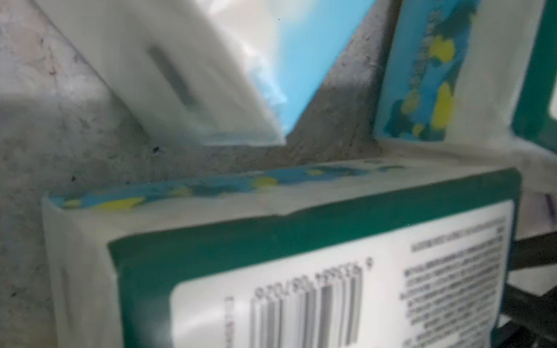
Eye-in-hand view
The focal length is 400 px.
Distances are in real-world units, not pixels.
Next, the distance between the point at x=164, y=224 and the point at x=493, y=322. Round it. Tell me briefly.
approx 5 inches

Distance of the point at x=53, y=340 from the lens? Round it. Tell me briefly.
4 inches, roughly.

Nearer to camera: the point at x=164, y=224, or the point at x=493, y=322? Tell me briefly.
the point at x=164, y=224

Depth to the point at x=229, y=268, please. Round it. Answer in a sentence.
I'd estimate 3 inches.

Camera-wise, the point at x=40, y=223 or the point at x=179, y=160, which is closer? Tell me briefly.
The point at x=40, y=223, I think.

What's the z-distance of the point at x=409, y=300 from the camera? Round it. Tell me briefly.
Somewhere near 4 inches.

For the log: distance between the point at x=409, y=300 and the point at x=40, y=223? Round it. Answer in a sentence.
It's about 4 inches.

